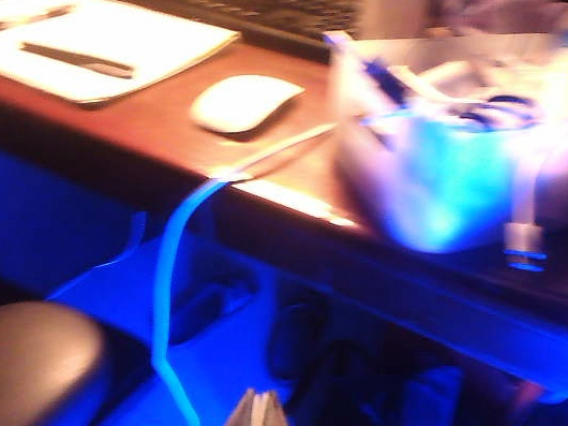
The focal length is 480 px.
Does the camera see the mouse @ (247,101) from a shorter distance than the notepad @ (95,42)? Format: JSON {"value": true}
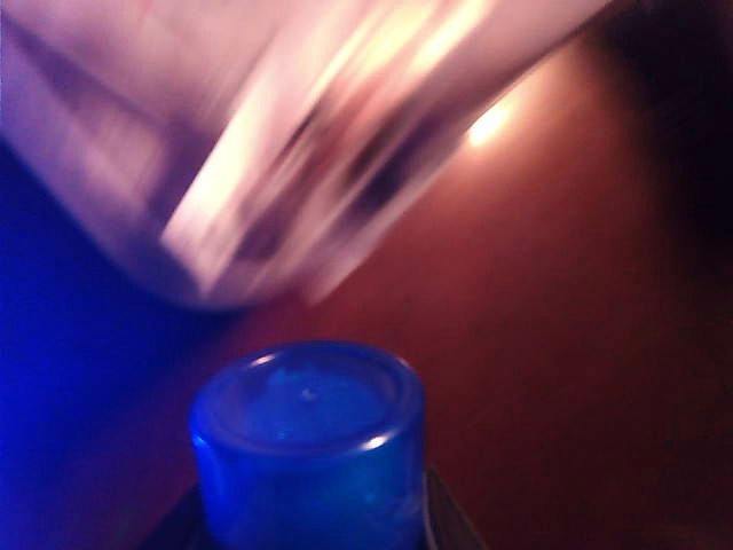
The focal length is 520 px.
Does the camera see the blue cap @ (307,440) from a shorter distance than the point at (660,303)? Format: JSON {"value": true}
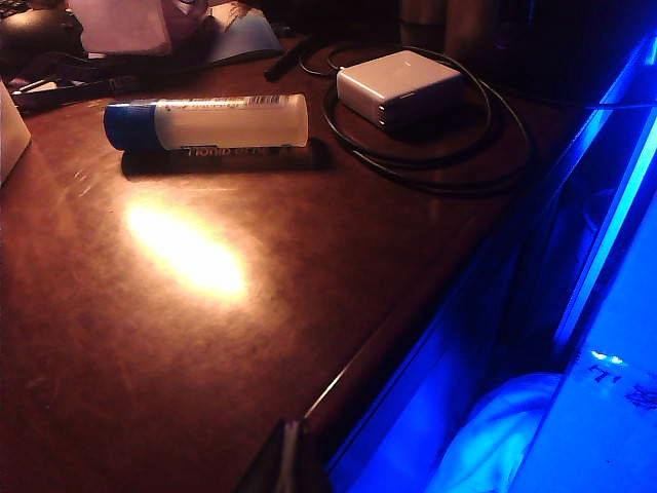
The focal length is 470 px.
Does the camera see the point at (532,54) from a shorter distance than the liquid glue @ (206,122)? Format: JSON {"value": false}
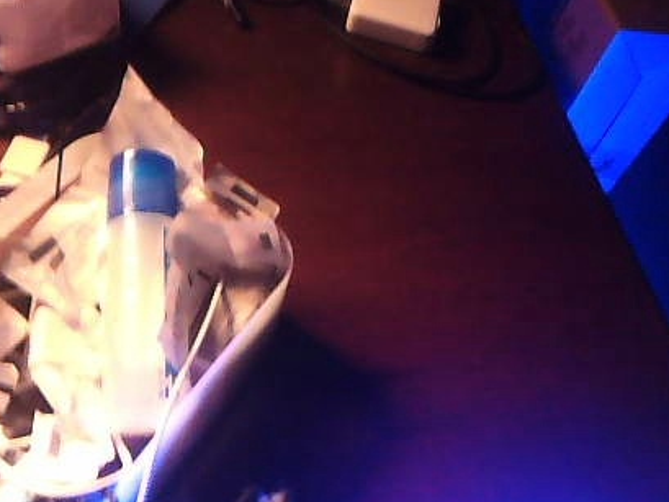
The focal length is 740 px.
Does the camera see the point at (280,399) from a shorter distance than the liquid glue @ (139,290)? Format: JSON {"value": false}
